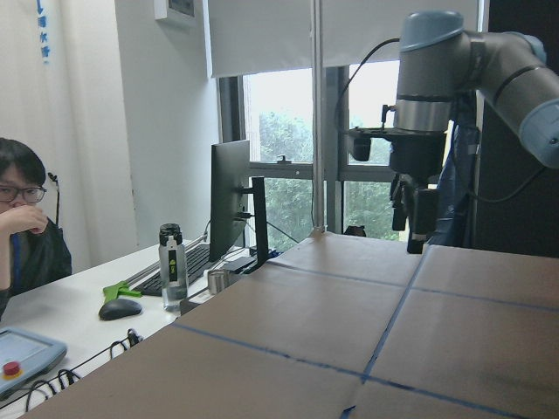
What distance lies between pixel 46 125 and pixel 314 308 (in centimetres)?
224.0

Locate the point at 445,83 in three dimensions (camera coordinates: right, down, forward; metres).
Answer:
(0.232, -0.180, 0.567)

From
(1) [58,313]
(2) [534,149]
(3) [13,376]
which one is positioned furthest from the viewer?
(1) [58,313]

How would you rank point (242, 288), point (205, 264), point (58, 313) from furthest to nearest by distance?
point (205, 264), point (58, 313), point (242, 288)

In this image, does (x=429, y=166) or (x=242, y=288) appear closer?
(x=429, y=166)

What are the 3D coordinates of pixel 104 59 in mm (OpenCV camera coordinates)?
(-995, -863, 2299)

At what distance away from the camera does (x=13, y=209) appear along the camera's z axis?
107.9 centimetres

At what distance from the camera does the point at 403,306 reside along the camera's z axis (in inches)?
34.79

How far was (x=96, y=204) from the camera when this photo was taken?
2515mm

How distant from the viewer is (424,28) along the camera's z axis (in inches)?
21.75

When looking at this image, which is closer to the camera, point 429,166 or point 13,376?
point 429,166

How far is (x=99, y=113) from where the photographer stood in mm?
2380

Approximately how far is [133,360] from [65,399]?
120 millimetres

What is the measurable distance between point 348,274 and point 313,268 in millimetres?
102

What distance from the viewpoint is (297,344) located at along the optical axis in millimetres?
735

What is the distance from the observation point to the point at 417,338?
29.52 inches

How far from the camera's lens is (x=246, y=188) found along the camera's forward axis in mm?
1332

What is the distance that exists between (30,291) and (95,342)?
458 millimetres

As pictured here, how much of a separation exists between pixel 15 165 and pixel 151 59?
5.137 feet

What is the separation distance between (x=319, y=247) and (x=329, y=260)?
0.445 ft

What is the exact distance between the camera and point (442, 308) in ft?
2.857

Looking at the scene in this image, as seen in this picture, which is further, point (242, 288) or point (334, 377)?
point (242, 288)

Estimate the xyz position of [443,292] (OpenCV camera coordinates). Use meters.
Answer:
(0.384, 0.190, 0.955)
